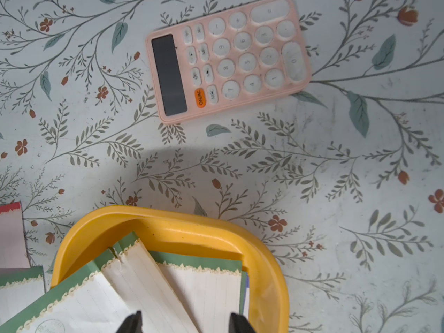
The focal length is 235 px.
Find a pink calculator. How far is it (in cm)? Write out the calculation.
Pixel: (226, 57)
Endpoints: (152, 77), (303, 39)
Size in pixels = sqrt((303 - 152)**2 + (77 - 39)**2) = 156 px
Physical size ~ 14.1 cm
Depth = focal length * physical size / size in pixels = 235 * 14.1 / 156 = 21.2 cm
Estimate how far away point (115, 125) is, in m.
0.242
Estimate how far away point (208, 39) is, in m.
0.218
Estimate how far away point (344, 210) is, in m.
0.203
